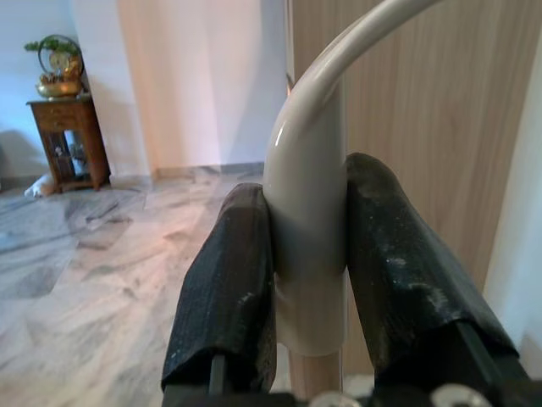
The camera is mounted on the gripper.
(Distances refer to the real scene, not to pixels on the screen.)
| the spot at (217,386) ↔ the spot at (472,12) distance | 29.1 inches |
| the spot at (93,322) to the spot at (298,141) dist | 52.7 inches |
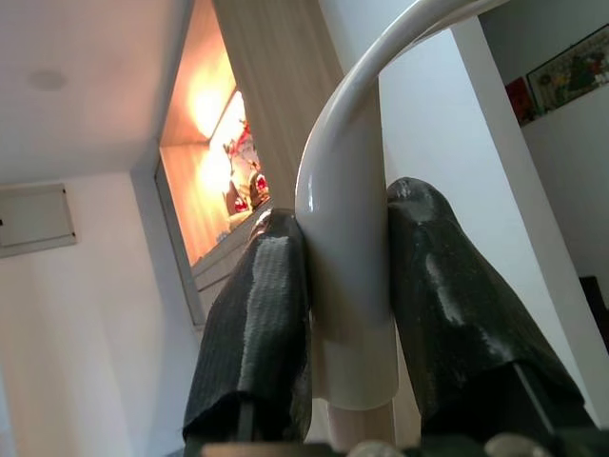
| the spot at (243,81) ↔ the spot at (491,435) distance | 46.9 inches |
| the spot at (373,295) to the spot at (540,278) dist | 40.8 inches |
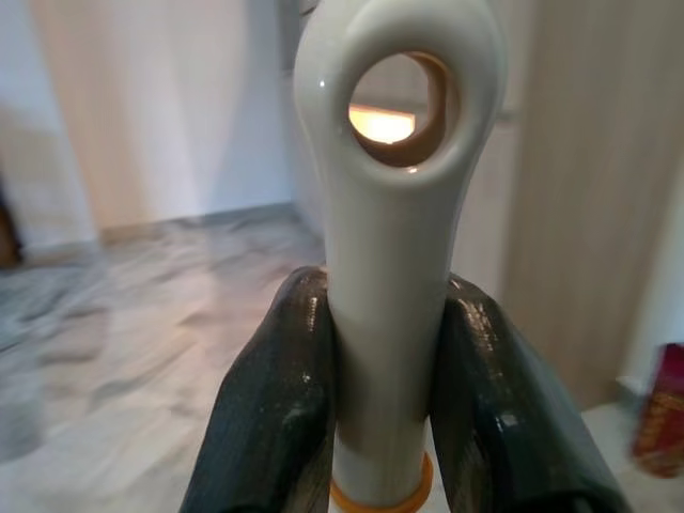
| the spot at (650,215) ↔ the spot at (576,41) distance | 16.0 inches |
| the spot at (333,251) to the spot at (359,338) dist | 0.6 inches |
